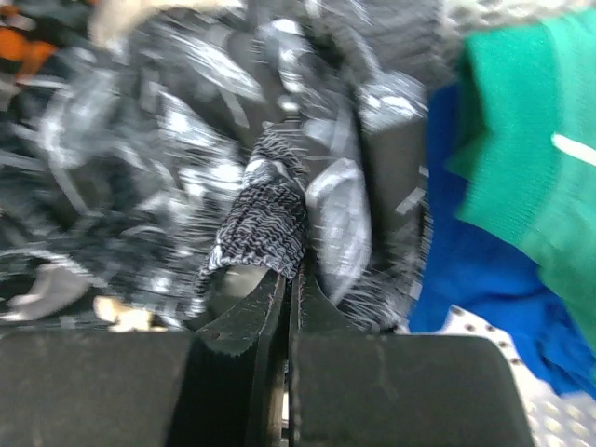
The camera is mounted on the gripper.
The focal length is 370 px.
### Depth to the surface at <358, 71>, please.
15.2 cm.

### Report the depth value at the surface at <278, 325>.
8.3 cm.

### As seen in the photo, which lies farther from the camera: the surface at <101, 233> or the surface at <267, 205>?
The surface at <101, 233>.

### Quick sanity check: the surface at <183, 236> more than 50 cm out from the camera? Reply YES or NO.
NO.

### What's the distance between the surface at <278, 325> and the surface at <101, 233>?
24.1 cm.

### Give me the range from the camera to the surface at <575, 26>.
13.7 cm.

